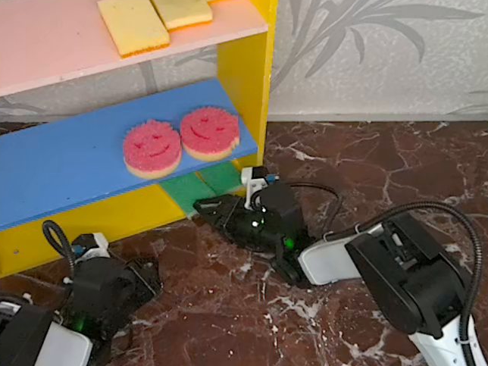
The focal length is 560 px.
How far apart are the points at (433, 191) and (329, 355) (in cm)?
41.7
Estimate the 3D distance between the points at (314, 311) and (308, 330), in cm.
3.8
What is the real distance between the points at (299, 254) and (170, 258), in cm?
27.2
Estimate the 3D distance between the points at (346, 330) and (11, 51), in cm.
67.6
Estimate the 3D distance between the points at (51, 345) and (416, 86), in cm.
95.0
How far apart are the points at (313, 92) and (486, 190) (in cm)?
40.9
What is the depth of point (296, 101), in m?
1.245
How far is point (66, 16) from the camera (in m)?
0.797
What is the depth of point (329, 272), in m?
0.800
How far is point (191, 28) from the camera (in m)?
0.786
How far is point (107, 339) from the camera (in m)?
0.754
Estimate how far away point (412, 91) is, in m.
1.233
